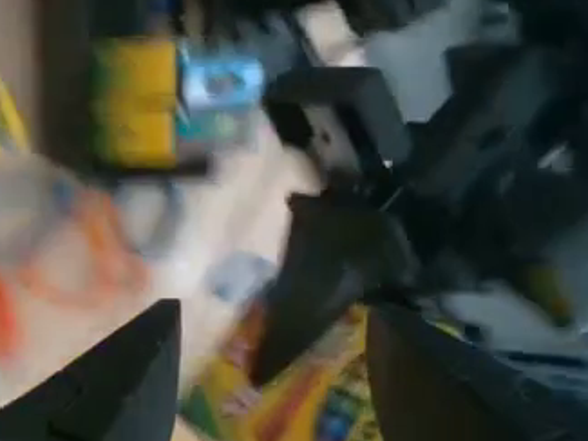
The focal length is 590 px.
[request] The point at 225,183 is how far from the camera? In millimeters, please. A rough figure will do.
[reply] Roughly 471 millimeters.
[request] If I'm looking through this camera, how far away is the point at 536,272? In millimeters, please. A rough figure will do.
[reply] The camera is 226 millimeters from the point at 536,272.
[request] From this vantage point, how far off is the point at 190,331? In millimeters, please. A rough figure will do.
[reply] Estimated at 433 millimeters.
[request] What's the distance from my viewpoint to the point at 503,91? In millimeters, please. A rough figure will do.
[reply] Approximately 262 millimeters.
[request] Which is farther from the spot the photo was taken from, the point at 388,420 or the point at 4,243?
[reply] The point at 4,243 is farther.
